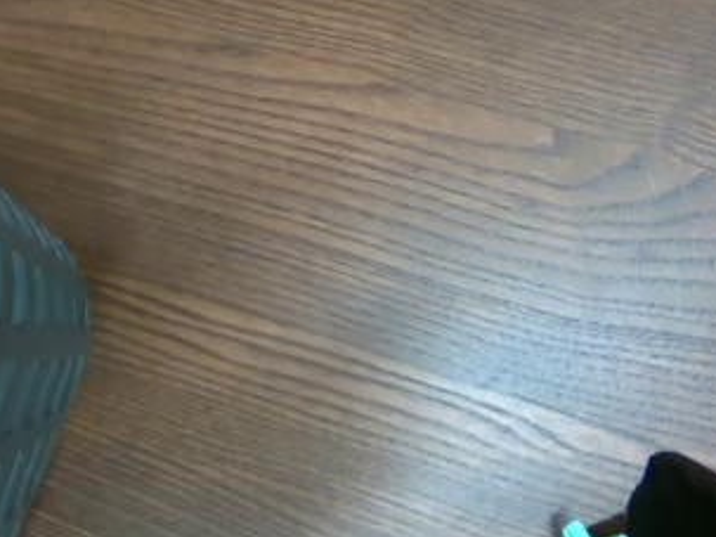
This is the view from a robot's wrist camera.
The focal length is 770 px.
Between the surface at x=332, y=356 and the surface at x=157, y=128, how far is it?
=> 5.3 inches
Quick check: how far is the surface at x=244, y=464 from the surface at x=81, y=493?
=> 3.0 inches
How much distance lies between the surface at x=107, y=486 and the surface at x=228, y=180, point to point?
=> 5.9 inches
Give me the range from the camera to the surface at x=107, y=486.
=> 13.4 inches
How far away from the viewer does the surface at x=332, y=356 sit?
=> 13.8 inches
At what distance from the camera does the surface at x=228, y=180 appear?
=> 14.1 inches
